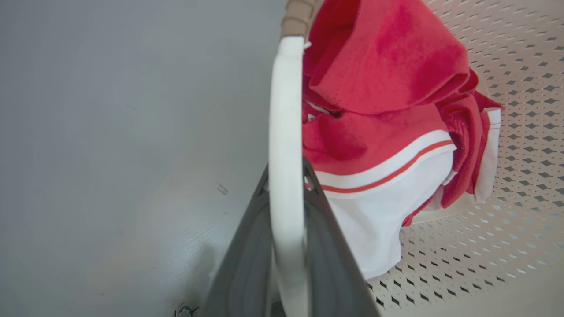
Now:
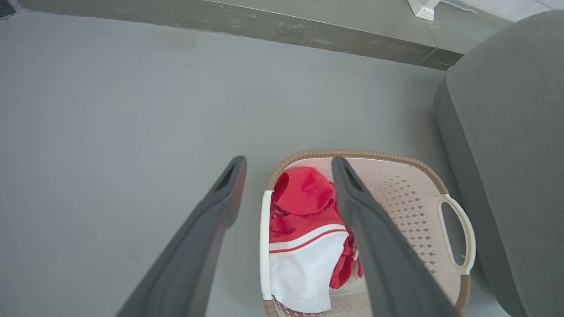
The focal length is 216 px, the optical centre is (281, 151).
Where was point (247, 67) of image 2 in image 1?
out of view
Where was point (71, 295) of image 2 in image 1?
[79, 143]
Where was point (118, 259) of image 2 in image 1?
[114, 113]
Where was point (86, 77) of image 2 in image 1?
out of view
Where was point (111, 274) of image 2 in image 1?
[111, 125]
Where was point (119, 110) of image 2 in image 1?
out of view
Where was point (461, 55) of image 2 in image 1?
out of view
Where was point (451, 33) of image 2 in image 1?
out of view
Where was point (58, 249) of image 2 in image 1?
[56, 105]
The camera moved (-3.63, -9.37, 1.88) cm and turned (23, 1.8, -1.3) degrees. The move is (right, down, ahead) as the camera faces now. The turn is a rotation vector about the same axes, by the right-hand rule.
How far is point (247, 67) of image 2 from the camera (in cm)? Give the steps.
Match in image 1: out of view, so can't triangulate
Estimated depth ≈ 49.2 cm
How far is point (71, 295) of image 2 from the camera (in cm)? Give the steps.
Match in image 1: (79, 143)
Lens distortion: too large to triangulate
Estimated depth ≈ 27.6 cm
